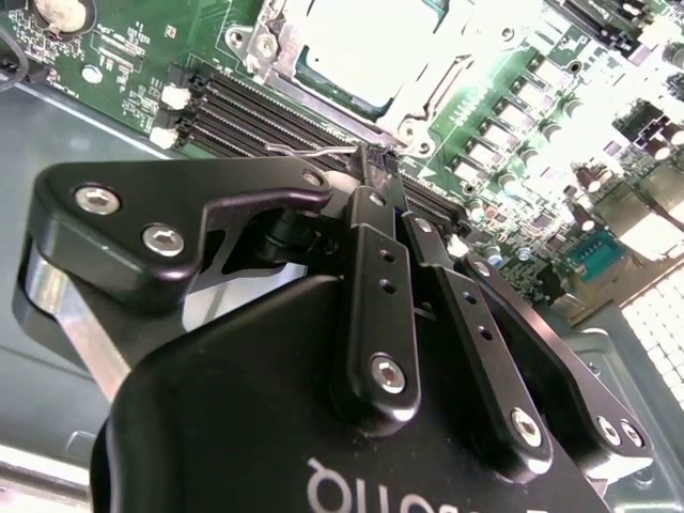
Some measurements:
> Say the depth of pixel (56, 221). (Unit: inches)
2.7 inches.
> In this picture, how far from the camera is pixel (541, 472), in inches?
2.8 inches.
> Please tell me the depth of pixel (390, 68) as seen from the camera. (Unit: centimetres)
17.1 centimetres.
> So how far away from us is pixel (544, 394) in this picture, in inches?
4.0 inches.
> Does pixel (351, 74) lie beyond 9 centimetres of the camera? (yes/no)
Yes.
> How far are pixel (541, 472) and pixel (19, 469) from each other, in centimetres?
10.9 centimetres.
